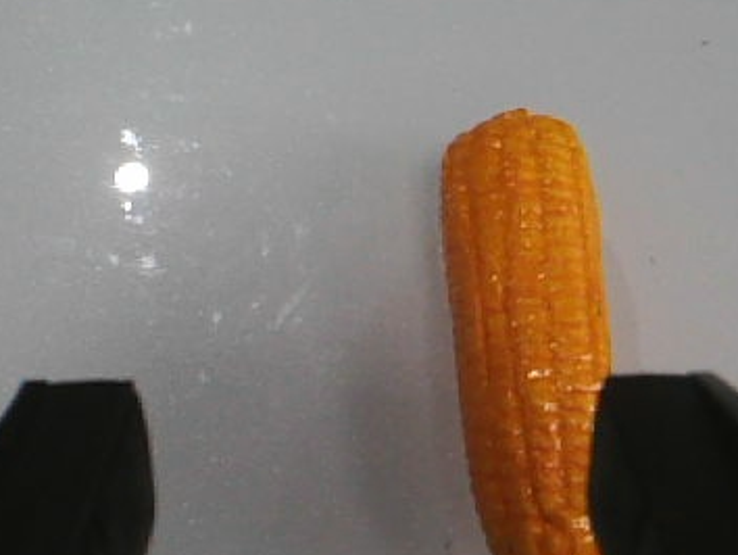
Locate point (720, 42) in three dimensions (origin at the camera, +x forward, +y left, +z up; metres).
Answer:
(0.349, -0.120, 0.080)

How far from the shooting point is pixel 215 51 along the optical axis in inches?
13.98

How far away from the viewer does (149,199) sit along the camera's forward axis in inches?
13.10

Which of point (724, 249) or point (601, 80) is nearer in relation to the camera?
point (724, 249)

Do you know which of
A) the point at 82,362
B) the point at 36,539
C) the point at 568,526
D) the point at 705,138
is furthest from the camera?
the point at 705,138

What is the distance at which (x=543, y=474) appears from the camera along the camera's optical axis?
0.256 meters

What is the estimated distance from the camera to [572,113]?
340 millimetres

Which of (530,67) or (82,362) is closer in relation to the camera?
(82,362)

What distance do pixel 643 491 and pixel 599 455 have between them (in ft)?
0.048

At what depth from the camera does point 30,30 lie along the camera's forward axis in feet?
1.184

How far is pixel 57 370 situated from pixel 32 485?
0.225m

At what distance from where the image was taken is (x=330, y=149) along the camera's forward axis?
338 millimetres

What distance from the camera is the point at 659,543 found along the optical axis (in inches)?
3.75

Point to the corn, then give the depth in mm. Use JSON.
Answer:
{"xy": [528, 326], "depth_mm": 267}

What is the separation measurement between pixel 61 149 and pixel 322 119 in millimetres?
88

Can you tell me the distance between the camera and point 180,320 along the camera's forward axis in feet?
1.036

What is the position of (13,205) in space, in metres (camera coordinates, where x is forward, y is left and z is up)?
(0.333, 0.116, 0.023)

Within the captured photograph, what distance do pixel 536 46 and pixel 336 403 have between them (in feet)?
0.467
